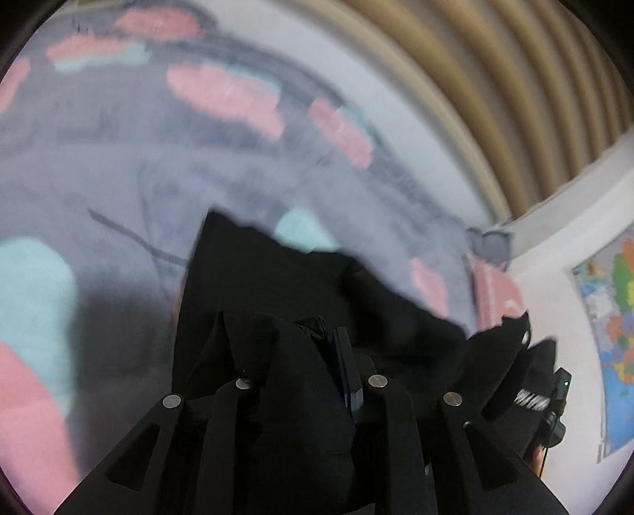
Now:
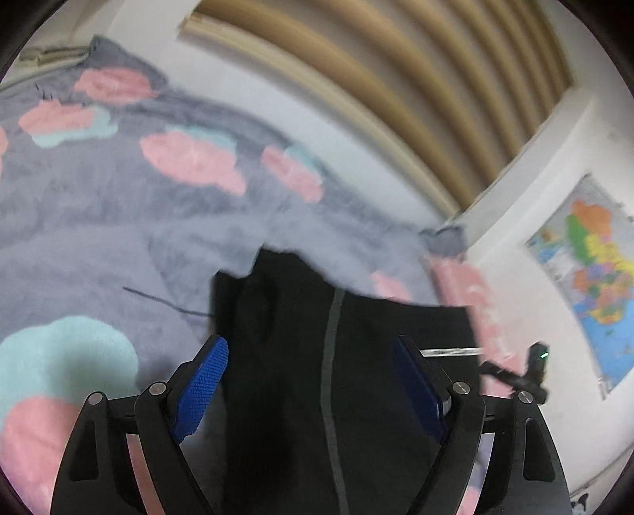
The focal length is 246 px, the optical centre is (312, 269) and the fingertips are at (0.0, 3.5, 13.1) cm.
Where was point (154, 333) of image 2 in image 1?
[106, 272]
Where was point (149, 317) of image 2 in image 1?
[107, 252]
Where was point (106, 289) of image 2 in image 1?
[69, 210]
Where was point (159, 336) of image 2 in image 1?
[112, 278]
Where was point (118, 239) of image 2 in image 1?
[105, 158]
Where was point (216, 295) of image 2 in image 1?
[199, 241]
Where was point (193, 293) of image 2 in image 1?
[173, 232]
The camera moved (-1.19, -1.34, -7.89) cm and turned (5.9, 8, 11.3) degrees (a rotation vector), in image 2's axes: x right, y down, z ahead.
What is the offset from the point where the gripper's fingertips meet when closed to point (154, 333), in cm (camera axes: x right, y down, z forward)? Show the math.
Match in image 1: (106, 272)
Lens distortion: too large to triangulate
Depth ~ 18.1 cm
Right of the camera ~ -14.2 cm
Down from the camera ~ 5.7 cm
Offset = (right, down, depth) - fingertips = (-14.2, 5.7, 18.1) - (0.0, 3.5, 13.1) = (-14.2, 2.2, 5.0) cm
Would closing now pinch that exact spot? no
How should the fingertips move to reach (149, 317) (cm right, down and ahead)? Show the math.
Match in image 1: (107, 252)
Lens distortion: too large to triangulate
Depth ~ 18.6 cm
Right of the camera ~ -14.9 cm
Down from the camera ~ 4.4 cm
Offset = (right, down, depth) - fingertips = (-14.9, 4.4, 18.6) - (0.0, 3.5, 13.1) = (-14.9, 0.9, 5.5) cm
Would closing now pinch that exact spot? no
